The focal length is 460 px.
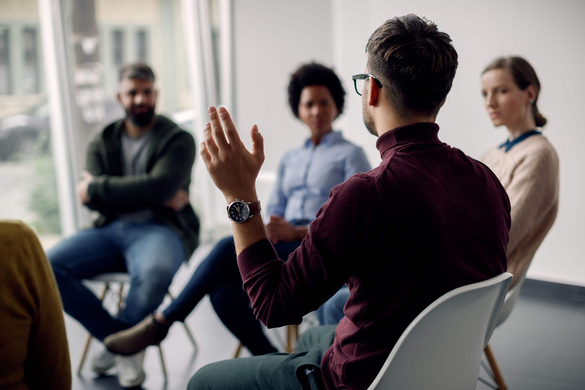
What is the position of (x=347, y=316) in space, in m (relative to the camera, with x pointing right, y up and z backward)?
(0.12, -0.27, -1.01)

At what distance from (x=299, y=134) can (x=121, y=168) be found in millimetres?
1997

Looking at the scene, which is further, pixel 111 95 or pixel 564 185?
pixel 111 95

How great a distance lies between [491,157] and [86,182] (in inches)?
78.6

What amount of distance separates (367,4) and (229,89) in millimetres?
1638

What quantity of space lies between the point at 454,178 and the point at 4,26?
334 centimetres

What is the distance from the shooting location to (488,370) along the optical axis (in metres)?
2.20

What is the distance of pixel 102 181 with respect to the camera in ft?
7.66

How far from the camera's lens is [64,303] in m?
2.08

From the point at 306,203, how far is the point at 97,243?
3.46 ft

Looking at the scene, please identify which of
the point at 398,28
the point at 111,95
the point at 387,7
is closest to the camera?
the point at 398,28

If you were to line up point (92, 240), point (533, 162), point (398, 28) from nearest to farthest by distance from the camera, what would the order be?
point (398, 28) → point (533, 162) → point (92, 240)

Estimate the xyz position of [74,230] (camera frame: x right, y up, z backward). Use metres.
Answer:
(-1.69, -0.28, -3.56)

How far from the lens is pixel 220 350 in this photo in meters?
2.51

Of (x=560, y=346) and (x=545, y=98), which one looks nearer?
(x=560, y=346)

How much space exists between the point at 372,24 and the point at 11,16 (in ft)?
8.10

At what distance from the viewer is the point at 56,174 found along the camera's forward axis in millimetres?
3527

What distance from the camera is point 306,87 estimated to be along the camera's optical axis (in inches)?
99.7

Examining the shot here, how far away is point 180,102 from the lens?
174 inches

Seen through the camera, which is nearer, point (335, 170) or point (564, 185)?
point (335, 170)

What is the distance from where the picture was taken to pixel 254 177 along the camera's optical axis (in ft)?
3.41

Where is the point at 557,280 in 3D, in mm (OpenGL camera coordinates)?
(1764, -571, -3055)

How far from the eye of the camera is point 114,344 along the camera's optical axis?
1833 mm
